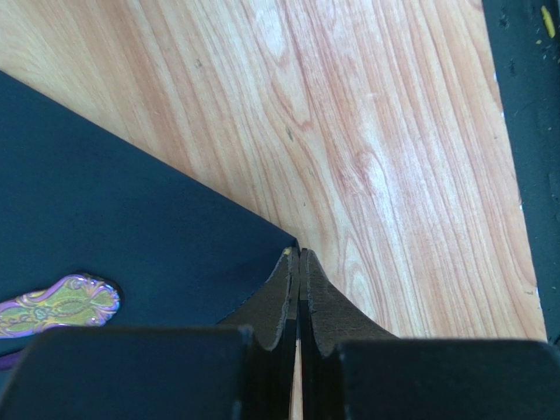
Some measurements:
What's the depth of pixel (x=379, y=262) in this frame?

The image puts pixel (x=379, y=262) at a depth of 15.9 centimeters.

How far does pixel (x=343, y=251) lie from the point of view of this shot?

From the viewpoint of this photo, pixel (x=343, y=251) is 15.8 centimeters away.

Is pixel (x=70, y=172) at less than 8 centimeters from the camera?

no

